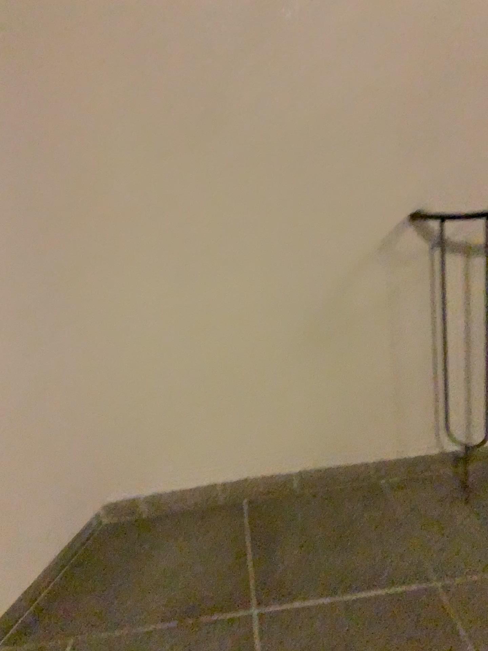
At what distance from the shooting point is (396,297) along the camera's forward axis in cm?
198

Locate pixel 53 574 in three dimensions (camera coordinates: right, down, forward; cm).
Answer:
(-64, 87, 183)

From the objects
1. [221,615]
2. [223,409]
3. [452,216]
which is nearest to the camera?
[221,615]

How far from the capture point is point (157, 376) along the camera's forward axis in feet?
6.67

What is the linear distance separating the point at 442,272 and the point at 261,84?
913mm

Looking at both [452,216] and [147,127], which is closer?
[147,127]

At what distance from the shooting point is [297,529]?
1904 millimetres

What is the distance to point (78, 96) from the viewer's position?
68.5 inches

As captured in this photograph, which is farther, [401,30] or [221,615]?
[401,30]

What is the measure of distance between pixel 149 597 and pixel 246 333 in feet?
3.04

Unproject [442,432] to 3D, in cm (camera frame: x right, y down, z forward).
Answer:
(79, 45, 215)

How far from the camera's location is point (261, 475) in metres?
2.17

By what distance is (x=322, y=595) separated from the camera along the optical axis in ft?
5.28

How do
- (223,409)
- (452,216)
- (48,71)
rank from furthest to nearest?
1. (223,409)
2. (452,216)
3. (48,71)

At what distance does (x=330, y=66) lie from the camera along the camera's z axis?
1745 millimetres

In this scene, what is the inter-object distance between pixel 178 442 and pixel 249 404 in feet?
1.05

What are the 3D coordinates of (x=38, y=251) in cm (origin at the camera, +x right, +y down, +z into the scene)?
(-69, -22, 181)

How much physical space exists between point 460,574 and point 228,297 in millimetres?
1146

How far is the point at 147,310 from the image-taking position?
1954 mm

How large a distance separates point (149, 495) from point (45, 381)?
662mm

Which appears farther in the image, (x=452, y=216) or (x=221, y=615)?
(x=452, y=216)

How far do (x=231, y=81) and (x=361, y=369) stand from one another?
112 cm

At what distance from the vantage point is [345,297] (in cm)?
197
